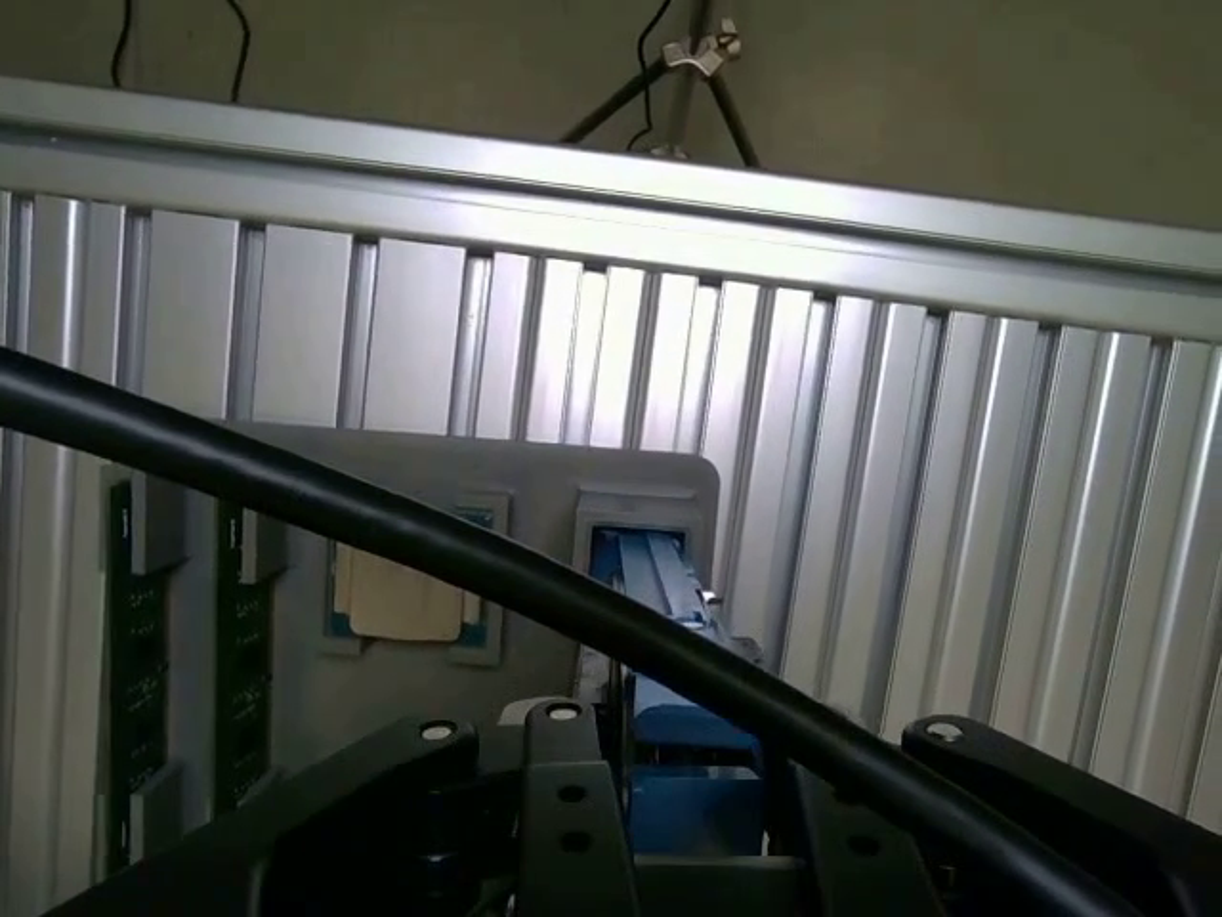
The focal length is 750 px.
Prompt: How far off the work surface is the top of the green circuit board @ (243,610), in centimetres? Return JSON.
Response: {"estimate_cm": 3.0}

